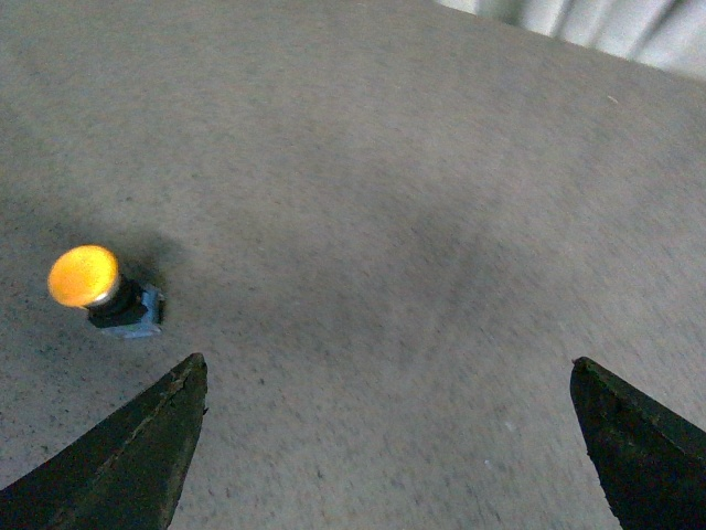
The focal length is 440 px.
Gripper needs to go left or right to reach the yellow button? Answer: left
